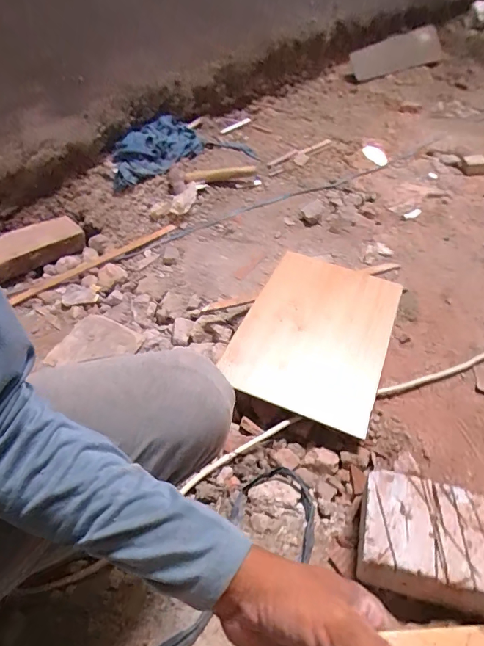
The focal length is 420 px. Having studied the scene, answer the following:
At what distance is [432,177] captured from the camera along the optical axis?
1284mm

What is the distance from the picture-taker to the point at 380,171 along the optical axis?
1.38 meters

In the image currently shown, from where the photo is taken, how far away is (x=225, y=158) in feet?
4.34

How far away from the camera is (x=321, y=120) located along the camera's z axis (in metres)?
1.61

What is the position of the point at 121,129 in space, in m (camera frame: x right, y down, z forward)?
(-0.354, -0.567, 1.222)

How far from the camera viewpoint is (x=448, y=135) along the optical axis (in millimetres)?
1461

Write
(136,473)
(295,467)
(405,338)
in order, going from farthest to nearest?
(405,338), (295,467), (136,473)

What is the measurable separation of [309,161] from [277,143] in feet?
0.56

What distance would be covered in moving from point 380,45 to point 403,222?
4.010ft

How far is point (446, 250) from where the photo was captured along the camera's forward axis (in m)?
1.02

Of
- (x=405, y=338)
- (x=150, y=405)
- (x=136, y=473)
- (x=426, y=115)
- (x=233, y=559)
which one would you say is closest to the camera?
(x=233, y=559)

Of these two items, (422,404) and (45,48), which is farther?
(45,48)

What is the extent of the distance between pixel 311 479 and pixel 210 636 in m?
0.24

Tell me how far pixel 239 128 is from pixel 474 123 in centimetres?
92.1

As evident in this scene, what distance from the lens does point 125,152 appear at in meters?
1.23

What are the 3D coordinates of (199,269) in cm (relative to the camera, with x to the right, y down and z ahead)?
(-10.5, -13.2, 102.0)

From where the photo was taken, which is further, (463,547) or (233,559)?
(463,547)

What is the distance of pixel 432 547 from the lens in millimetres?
488

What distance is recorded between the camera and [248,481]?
63.0 centimetres

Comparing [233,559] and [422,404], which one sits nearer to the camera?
[233,559]

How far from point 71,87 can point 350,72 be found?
156.9cm

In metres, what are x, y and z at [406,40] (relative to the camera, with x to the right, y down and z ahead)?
(0.727, -1.248, 1.838)

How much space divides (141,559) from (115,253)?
3.017 feet
